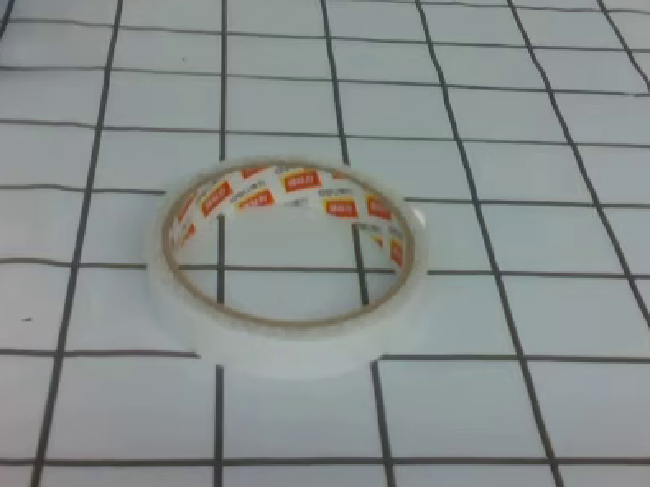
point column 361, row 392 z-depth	27.6 cm
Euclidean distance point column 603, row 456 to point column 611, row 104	18.1 cm
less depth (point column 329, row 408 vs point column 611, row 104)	point column 329, row 408
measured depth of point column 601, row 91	41.1 cm
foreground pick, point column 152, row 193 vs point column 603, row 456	point column 603, row 456
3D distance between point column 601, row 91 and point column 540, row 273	12.2 cm
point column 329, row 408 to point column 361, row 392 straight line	1.1 cm
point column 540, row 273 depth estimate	32.3 cm
